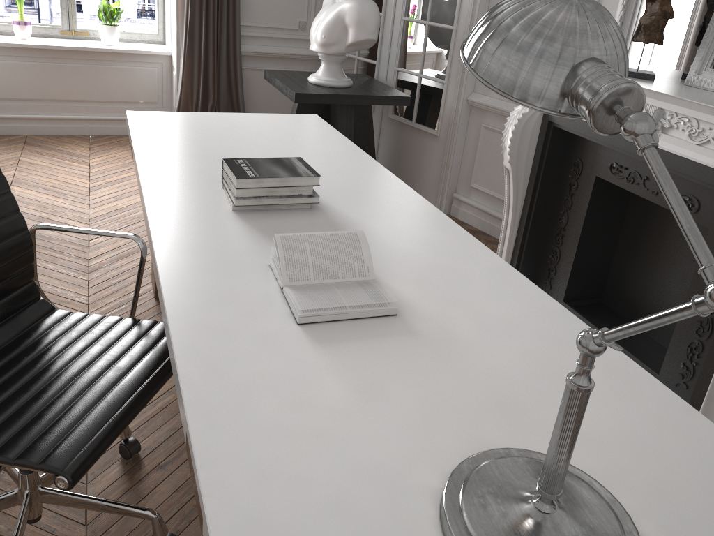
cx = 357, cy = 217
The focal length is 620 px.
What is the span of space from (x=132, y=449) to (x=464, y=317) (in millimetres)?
1132

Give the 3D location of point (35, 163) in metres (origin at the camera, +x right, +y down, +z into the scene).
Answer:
(-2.18, -0.37, 4.17)

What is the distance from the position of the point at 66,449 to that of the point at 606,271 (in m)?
2.64

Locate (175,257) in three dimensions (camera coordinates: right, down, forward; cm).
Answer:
(-44, 10, 150)

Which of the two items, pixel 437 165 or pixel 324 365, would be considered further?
pixel 437 165

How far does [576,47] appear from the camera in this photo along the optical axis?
2.38ft

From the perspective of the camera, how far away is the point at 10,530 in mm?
1601

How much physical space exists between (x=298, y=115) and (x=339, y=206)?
1.21 meters

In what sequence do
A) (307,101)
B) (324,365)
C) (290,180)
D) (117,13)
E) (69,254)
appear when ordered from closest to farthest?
1. (324,365)
2. (290,180)
3. (69,254)
4. (307,101)
5. (117,13)

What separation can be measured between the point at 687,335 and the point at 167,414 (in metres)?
1.96

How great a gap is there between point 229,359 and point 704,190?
1.96 meters

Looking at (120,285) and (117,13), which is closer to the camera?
(120,285)

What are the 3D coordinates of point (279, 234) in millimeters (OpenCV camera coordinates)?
(-181, 40, 1450)

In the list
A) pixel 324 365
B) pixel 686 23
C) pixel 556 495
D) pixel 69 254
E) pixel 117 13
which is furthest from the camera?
pixel 117 13

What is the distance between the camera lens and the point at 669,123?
229 cm

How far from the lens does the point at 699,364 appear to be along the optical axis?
2.35 m

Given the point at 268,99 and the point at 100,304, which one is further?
the point at 268,99

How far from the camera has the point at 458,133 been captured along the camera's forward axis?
153 inches

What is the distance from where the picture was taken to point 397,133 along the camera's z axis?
14.3 ft

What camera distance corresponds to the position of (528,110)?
2.92 meters

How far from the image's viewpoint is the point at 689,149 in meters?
2.21

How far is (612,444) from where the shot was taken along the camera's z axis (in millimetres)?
1034

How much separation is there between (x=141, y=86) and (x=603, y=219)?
3670mm
